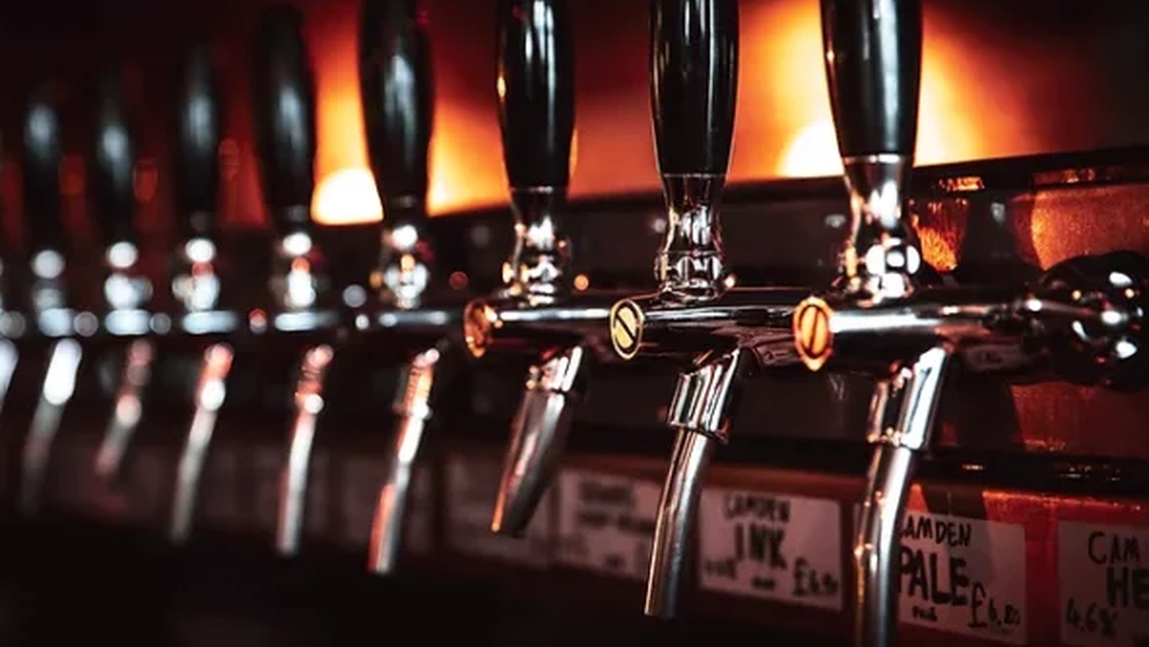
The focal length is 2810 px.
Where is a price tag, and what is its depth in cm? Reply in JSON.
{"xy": [771, 546], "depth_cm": 120.1}
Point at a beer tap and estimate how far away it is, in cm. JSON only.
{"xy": [695, 228], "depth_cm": 108.4}
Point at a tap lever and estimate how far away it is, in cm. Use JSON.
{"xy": [691, 90], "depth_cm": 106.2}
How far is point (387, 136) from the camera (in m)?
1.268
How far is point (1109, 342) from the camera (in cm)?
99.8
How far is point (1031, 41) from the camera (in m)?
1.271
